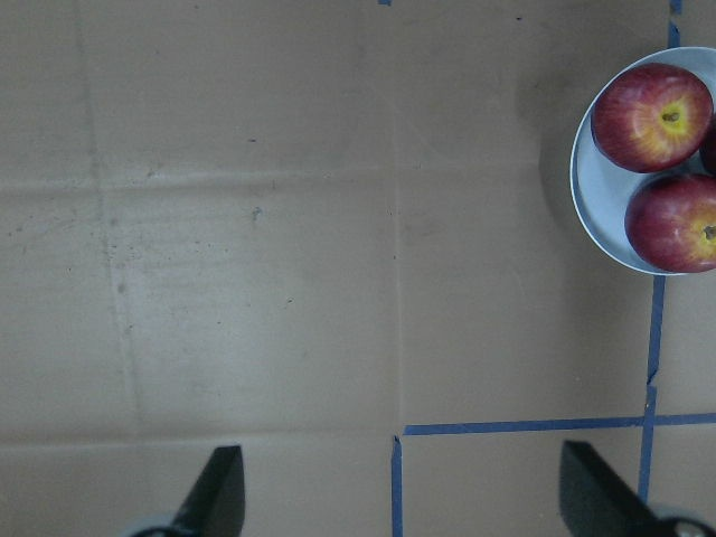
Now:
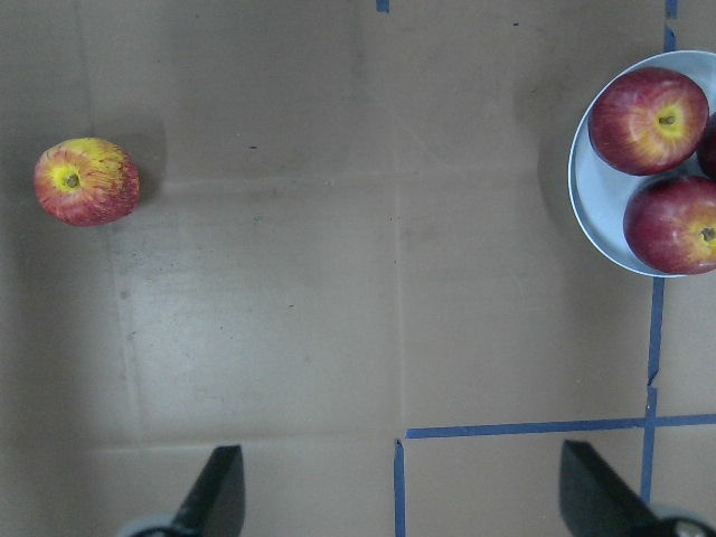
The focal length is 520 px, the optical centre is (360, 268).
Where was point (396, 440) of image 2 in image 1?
[394, 436]
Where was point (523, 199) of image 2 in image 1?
[524, 196]
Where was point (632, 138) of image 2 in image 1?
[636, 134]
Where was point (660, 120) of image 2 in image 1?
[664, 116]
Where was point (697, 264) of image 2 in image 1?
[698, 263]
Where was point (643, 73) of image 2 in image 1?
[648, 69]
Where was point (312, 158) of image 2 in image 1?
[312, 152]
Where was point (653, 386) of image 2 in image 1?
[653, 385]
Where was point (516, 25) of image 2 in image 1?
[519, 19]
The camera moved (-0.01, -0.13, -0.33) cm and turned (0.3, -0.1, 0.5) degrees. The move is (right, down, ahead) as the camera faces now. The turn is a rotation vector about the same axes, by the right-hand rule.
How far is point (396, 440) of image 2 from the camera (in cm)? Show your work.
Same point in image 1: (394, 436)
Lens distortion: small
With the camera's turn undone = (394, 436) rotated by (-0.3, 0.1, -0.5) degrees = (396, 439)
Shift in y = 439 - 440 = -1 px, too small to triangulate
Depth ≈ 48.3 cm
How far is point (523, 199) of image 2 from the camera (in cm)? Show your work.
Same point in image 1: (524, 196)
Lens distortion: small
With the camera's turn undone = (524, 196) rotated by (-0.3, 0.1, -0.5) degrees = (524, 197)
Shift in y = 197 - 199 = -2 px, too small to triangulate
Depth ≈ 44.7 cm
